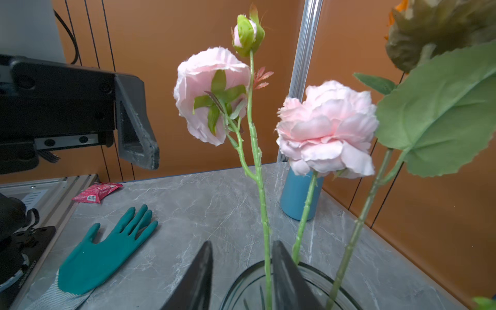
Question: Of the statements the flower stem located at [298, 239] is nearer or the blue vase located at [295, 191] is nearer, regarding closeness to the lens, which one holds?
Answer: the flower stem is nearer

Question: In a depth map where nearer surfaces are rendered brighter, which of the blue vase located at [295, 191] or the flower stem located at [298, 239] would appear darker?
Answer: the blue vase

